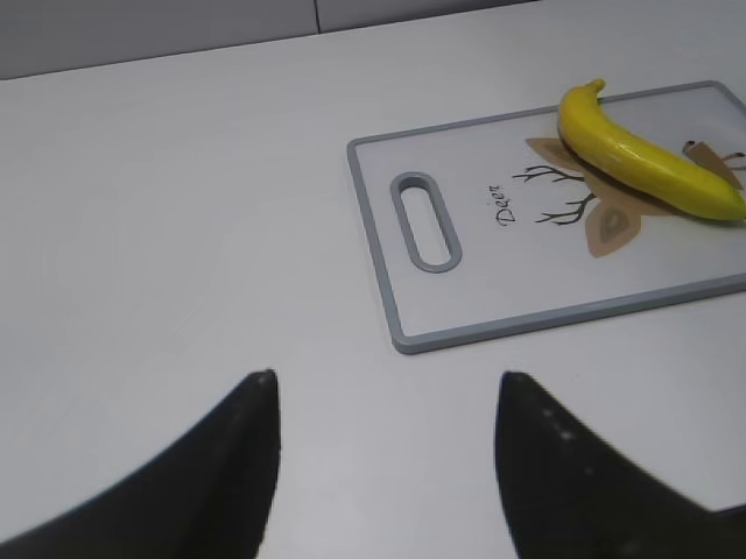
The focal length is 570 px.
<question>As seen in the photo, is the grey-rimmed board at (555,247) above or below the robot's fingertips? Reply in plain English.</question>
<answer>In the photo, the grey-rimmed board at (555,247) is above the robot's fingertips.</answer>
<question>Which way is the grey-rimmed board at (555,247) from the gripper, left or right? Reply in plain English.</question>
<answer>With respect to the fingers, the grey-rimmed board is located on the right.</answer>
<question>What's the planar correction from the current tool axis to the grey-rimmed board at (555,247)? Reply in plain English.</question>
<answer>The in-plane displacement from the gripper axis to the grey-rimmed board at (555,247) amounts to 13.0 centimeters right and 6.7 centimeters down.</answer>
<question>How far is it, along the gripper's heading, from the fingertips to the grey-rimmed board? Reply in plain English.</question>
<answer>In the gripper's forward direction, the gap from the tips to the grey-rimmed board measures 30.6 centimeters.</answer>
